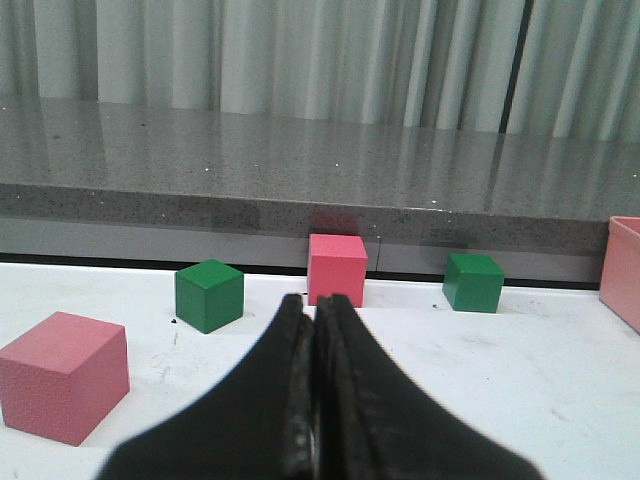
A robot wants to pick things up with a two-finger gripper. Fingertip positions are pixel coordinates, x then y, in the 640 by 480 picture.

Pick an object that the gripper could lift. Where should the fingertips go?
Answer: [[177, 318], [251, 291]]

